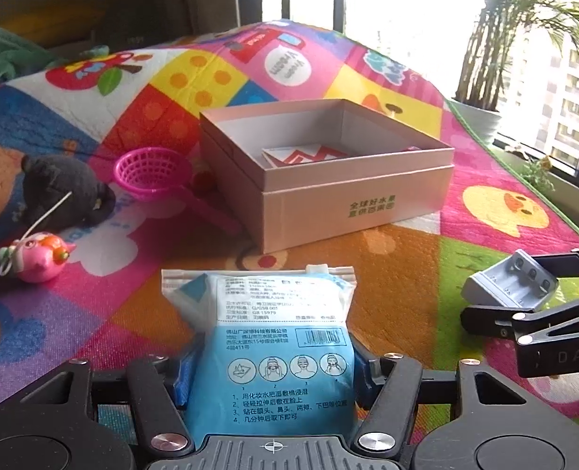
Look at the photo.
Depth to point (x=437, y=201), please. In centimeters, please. 32.7 cm
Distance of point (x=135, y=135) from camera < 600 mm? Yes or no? yes
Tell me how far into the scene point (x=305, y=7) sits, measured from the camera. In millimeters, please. 2679 mm
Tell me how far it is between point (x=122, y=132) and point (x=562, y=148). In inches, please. 84.0 in
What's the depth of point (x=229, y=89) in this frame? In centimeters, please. 43.7 cm
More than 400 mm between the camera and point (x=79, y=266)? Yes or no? no
